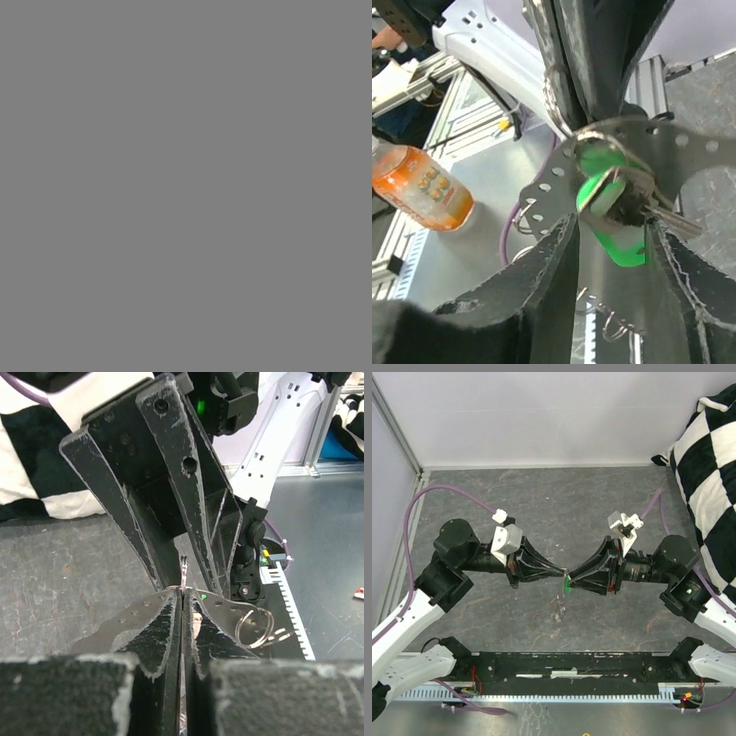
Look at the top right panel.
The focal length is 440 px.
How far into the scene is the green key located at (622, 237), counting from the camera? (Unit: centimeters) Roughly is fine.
14cm
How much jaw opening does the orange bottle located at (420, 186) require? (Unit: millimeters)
92mm
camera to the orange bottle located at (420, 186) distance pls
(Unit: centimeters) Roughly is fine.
67cm
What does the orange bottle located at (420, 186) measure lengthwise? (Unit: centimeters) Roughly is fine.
18cm
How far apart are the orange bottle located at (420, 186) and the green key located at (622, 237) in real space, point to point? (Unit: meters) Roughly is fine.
0.61m
